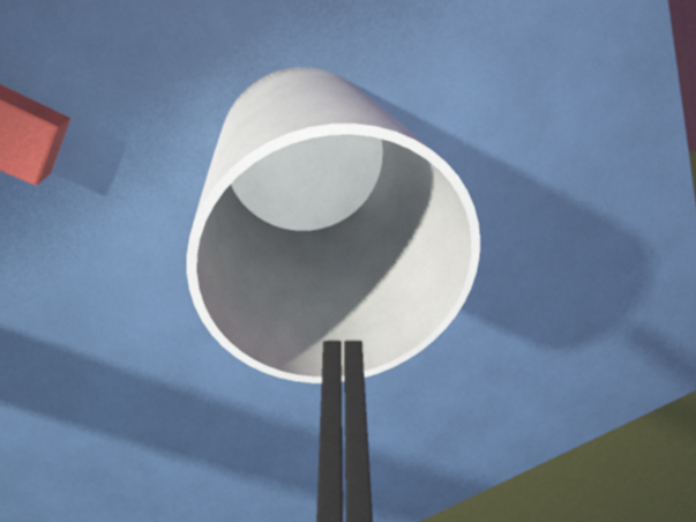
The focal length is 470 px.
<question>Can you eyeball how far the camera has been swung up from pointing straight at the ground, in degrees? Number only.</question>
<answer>31</answer>
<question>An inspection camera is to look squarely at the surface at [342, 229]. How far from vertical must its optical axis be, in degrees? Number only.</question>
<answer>89</answer>
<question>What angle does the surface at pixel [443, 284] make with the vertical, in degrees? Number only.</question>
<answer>0</answer>
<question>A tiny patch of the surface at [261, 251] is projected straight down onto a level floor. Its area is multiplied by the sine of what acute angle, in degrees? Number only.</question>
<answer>1</answer>
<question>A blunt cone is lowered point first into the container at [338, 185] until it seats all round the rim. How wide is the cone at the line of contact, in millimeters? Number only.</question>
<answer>102</answer>
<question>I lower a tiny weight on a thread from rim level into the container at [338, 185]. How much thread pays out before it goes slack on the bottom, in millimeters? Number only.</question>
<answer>141</answer>
